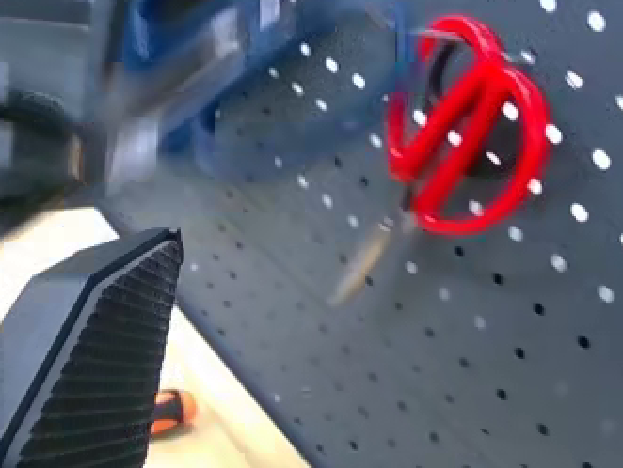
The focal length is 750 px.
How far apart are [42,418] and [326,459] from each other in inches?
14.86

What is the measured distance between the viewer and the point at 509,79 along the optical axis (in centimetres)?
26.0

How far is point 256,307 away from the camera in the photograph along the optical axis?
459mm

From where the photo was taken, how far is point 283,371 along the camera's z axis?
1.470ft

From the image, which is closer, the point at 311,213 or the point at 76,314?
the point at 76,314

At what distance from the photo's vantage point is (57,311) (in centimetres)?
7.6

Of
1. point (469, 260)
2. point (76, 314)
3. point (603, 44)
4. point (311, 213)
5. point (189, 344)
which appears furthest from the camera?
point (189, 344)

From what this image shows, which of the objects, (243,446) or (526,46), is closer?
(526,46)

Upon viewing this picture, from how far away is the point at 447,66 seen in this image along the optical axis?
0.969ft

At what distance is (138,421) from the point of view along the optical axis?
0.089 m

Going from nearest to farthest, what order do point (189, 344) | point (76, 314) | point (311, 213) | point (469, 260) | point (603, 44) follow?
point (76, 314), point (603, 44), point (469, 260), point (311, 213), point (189, 344)

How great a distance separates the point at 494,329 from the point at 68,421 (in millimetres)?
256

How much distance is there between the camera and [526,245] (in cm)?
28.4

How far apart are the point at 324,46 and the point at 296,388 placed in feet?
0.646

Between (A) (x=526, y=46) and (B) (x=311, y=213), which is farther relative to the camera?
(B) (x=311, y=213)

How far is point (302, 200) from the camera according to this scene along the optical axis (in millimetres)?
402

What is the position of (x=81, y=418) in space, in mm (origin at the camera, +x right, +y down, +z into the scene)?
(-22, 17, 73)

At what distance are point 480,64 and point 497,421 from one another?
0.150 metres

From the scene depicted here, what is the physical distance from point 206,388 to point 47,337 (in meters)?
0.427

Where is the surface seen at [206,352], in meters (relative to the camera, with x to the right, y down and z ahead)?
(-0.071, 0.079, 0.516)

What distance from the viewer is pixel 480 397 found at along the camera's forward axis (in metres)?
0.321

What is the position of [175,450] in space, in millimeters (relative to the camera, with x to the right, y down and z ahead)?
(-77, 124, 442)
